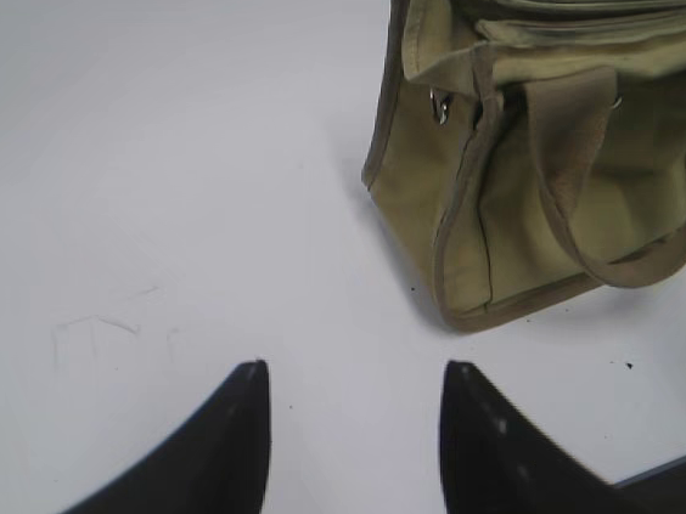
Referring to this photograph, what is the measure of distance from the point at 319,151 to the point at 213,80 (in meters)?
0.16

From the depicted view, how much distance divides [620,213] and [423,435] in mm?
186

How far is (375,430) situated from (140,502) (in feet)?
0.95

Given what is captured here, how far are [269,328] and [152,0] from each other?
509mm

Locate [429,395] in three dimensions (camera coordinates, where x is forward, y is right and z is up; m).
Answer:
(0.362, 0.052, -0.083)

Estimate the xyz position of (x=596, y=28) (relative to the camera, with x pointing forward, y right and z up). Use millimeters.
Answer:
(303, 128, 116)

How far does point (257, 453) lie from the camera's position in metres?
0.11

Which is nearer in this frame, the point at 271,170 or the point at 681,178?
the point at 681,178

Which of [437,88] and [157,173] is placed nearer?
[437,88]

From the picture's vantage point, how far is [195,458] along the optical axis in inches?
3.21

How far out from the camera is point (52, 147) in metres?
0.54

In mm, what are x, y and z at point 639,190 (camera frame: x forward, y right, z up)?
(381, 187, 42)

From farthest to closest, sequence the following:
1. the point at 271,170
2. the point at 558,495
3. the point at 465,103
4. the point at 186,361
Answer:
the point at 271,170 > the point at 186,361 > the point at 465,103 > the point at 558,495

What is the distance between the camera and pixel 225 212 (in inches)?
18.69

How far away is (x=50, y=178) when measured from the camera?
510 millimetres

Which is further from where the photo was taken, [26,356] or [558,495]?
[26,356]

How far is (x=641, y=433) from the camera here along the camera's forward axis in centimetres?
34.1

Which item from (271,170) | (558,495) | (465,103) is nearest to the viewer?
(558,495)

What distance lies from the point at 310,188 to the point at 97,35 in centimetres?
35.9

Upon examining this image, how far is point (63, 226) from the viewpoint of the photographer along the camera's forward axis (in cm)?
47.1

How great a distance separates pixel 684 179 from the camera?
1.230 feet

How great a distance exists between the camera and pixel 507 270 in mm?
371

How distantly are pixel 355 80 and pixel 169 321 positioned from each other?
31.2cm
